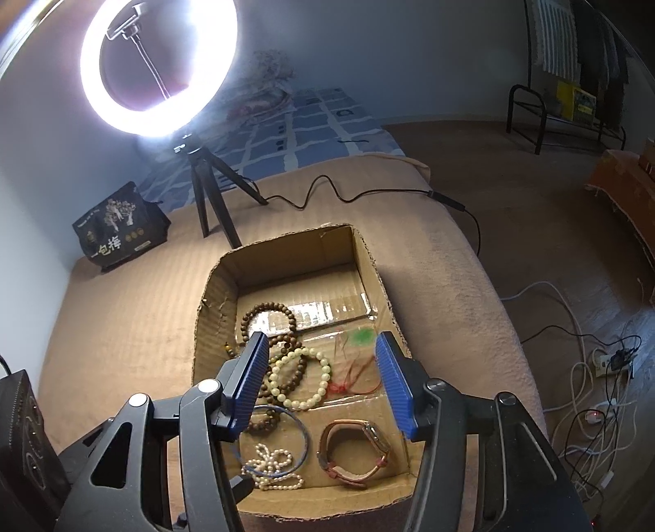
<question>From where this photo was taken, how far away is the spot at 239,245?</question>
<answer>0.373 meters</answer>
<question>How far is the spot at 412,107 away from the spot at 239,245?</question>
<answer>1.564 meters</answer>
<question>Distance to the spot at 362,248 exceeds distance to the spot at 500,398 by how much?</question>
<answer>0.186 meters</answer>
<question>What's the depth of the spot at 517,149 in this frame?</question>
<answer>1.006 meters</answer>
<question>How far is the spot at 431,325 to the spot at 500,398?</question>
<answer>0.190 meters</answer>
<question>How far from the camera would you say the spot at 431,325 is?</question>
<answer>0.243 meters</answer>
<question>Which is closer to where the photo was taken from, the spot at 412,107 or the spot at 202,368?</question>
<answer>the spot at 202,368</answer>
